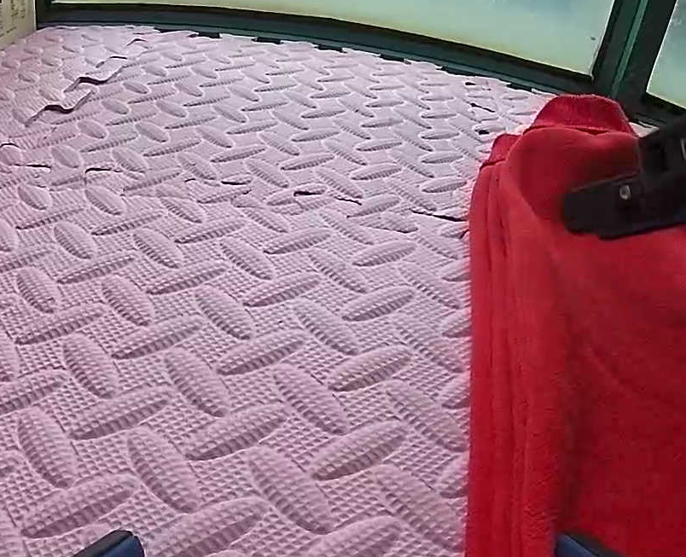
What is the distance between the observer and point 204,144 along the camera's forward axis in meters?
0.353

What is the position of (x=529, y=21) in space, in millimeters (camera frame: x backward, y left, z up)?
(-572, -179, 259)

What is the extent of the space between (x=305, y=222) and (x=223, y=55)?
0.261m

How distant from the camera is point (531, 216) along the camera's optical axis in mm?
268

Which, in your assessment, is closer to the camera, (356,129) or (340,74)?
(356,129)

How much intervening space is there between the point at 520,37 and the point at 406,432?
50.7 cm

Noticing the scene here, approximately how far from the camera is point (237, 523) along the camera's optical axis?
162mm

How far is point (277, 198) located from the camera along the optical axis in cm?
31.4

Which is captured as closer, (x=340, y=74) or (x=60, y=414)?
(x=60, y=414)

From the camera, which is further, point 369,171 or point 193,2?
point 193,2

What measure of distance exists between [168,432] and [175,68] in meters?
0.348

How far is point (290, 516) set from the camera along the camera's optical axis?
167 mm

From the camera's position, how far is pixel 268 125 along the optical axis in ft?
1.254

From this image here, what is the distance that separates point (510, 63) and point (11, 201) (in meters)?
0.473

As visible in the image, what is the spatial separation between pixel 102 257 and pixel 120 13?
43.7cm

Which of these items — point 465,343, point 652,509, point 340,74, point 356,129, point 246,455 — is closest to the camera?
point 652,509

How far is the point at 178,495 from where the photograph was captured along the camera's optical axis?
16.7 centimetres

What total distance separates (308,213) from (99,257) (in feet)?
0.336

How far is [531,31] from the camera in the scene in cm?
57.7

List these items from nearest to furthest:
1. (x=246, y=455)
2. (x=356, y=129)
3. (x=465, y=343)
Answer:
1. (x=246, y=455)
2. (x=465, y=343)
3. (x=356, y=129)

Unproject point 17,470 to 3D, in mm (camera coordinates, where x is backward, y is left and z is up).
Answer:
(-165, 98, -54)

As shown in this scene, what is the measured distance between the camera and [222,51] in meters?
0.496

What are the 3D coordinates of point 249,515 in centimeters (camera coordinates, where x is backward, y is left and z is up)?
(-16.5, 2.6, -6.5)
